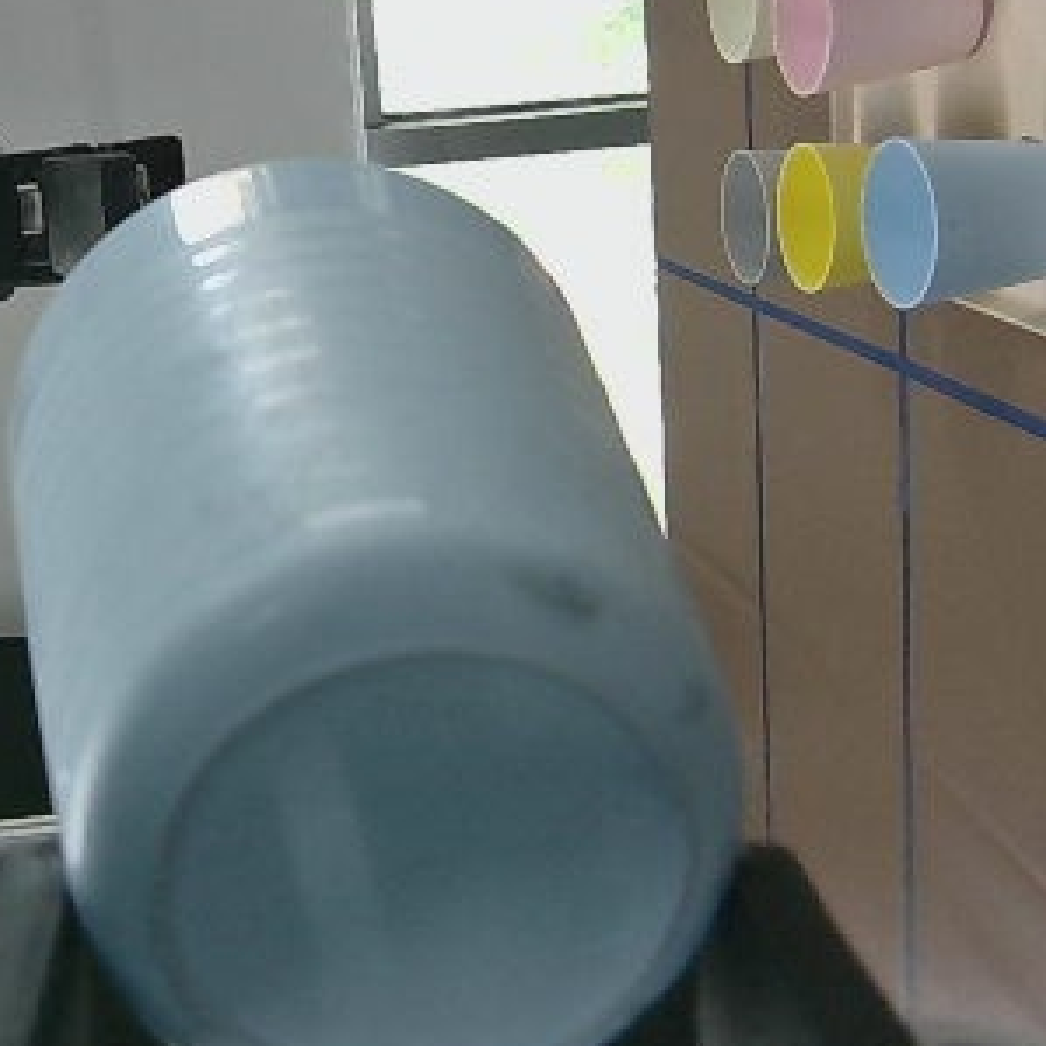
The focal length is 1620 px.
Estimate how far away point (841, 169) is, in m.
0.797
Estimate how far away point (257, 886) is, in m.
0.128
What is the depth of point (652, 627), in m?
0.127
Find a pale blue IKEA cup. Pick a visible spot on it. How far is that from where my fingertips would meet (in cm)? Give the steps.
Where the fingertips would meet: at (395, 940), depth: about 16.0 cm
Pale blue IKEA cup: at (970, 218), depth: about 68.7 cm
Forward = object depth - fingertip depth = 68.7 - 16.0 = 52.7 cm
Right of the fingertips: about 28.0 cm
Down from the fingertips: about -10.8 cm
Straight-line distance = sqrt(forward^2 + right^2 + down^2) = sqrt(52.7^2 + 28.0^2 + (-10.8)^2) = 60.6 cm
